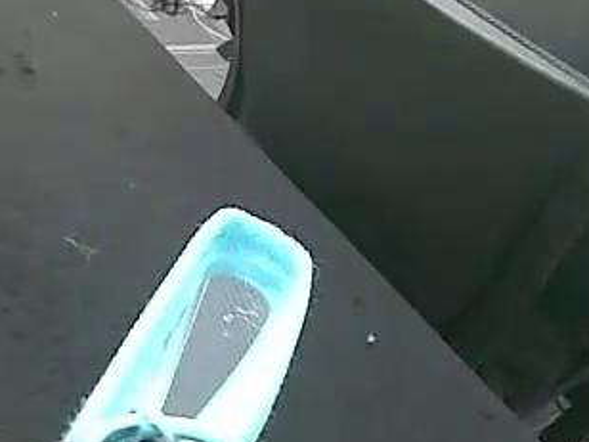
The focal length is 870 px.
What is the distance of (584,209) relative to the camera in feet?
2.195

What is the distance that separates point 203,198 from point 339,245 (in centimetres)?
9.5

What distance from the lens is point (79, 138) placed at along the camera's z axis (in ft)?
1.805

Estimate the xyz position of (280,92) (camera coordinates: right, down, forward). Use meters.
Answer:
(-0.013, -0.111, 0.777)

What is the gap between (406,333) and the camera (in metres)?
0.539

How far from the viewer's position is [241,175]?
0.591 meters

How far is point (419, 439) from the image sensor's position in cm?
47.9

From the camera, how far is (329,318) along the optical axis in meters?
0.521

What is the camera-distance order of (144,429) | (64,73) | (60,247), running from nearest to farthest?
(144,429), (60,247), (64,73)

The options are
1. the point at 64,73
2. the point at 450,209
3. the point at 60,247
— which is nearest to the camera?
the point at 60,247

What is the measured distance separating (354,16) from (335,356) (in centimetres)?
28.9

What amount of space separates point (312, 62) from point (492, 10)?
148mm

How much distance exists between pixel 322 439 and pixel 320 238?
162 mm

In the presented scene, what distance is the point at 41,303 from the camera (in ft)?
1.429

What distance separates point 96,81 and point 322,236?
19.1 cm

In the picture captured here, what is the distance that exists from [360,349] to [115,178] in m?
0.182

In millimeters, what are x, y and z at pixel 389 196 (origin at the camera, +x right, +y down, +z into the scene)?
(77, -20, 742)

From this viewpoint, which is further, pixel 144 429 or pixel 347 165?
pixel 347 165

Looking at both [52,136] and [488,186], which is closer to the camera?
[52,136]

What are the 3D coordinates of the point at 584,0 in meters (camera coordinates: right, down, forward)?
(0.190, -0.145, 0.633)

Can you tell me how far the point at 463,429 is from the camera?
49.8 centimetres

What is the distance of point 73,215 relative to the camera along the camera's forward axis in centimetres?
49.5
